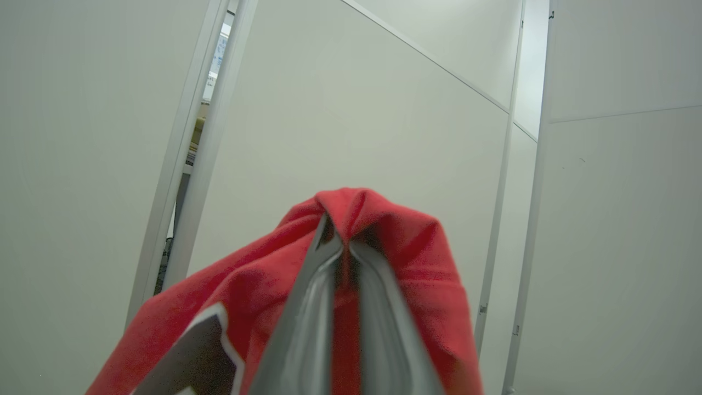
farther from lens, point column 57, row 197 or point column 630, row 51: point column 630, row 51
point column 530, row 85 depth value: 40.3 in
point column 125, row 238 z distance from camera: 17.2 in
